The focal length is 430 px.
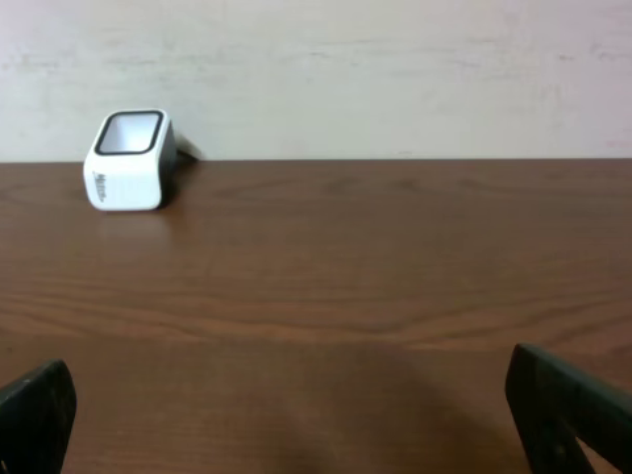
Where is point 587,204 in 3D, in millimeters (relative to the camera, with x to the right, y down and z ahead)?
(292, -35, 482)

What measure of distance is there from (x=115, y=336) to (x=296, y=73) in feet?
1.236

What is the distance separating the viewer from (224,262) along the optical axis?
39.7 centimetres

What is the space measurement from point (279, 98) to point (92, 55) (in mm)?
247

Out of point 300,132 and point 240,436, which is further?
point 300,132

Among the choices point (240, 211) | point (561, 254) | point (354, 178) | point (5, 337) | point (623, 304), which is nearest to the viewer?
point (5, 337)

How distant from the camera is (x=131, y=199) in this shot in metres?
0.462

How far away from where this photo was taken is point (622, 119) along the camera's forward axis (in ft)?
1.820

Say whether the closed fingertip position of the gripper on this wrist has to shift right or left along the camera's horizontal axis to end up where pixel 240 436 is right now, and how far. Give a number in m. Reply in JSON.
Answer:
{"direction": "left", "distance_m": 0.038}

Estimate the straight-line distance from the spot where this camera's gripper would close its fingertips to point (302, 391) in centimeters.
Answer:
19.6

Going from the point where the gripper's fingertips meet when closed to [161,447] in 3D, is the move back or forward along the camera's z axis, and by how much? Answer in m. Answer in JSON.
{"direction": "forward", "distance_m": 0.150}

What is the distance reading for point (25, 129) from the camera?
0.580 m

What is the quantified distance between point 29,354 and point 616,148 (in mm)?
687

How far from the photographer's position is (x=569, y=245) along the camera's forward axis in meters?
0.417

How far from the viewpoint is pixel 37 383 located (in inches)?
3.08

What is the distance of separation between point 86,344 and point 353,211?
29.1 cm

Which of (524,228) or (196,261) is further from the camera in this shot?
(524,228)

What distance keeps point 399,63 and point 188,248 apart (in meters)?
0.334

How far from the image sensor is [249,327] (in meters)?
0.326

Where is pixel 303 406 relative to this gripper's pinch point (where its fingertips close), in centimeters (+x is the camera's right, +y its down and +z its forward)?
(0.0, 7.2, 17.5)

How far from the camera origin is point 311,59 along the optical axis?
20.57 inches

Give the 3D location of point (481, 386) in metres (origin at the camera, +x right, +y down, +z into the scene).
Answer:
(0.106, 0.096, 0.284)

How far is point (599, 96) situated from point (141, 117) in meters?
0.554

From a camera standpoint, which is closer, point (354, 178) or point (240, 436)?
point (240, 436)

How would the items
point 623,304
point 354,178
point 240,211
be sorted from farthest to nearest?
1. point 354,178
2. point 240,211
3. point 623,304

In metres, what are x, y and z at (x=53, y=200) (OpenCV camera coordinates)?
(-0.326, -0.045, 0.502)

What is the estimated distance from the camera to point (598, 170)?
552mm
